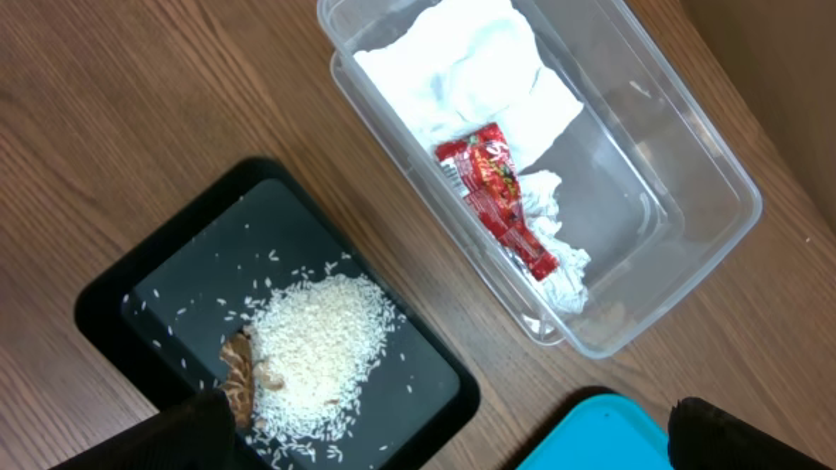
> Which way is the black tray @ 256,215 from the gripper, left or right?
Left.
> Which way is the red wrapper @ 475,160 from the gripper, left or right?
Right.
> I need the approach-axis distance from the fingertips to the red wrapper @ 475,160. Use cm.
Roughly 30.3 cm.
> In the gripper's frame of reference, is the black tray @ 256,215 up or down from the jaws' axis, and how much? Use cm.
Down by 6.7 cm.
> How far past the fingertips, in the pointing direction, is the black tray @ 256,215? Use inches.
Roughly 11.3 in.
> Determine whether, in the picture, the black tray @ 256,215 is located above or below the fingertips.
Above.
